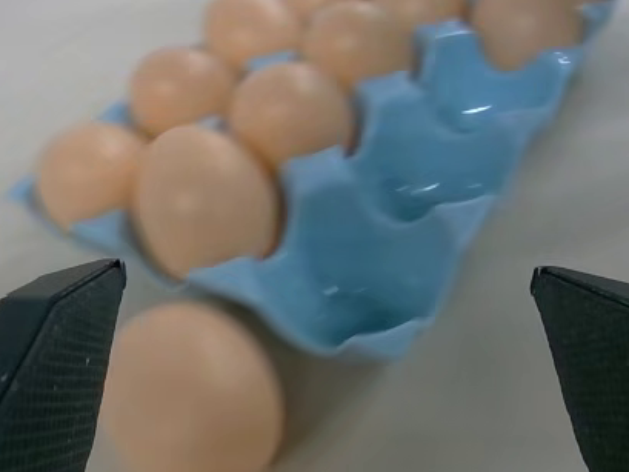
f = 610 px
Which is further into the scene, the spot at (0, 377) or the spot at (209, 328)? spot at (209, 328)
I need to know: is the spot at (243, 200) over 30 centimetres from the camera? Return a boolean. false
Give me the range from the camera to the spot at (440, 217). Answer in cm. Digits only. 16.0
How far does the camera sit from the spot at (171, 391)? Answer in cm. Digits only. 12.9
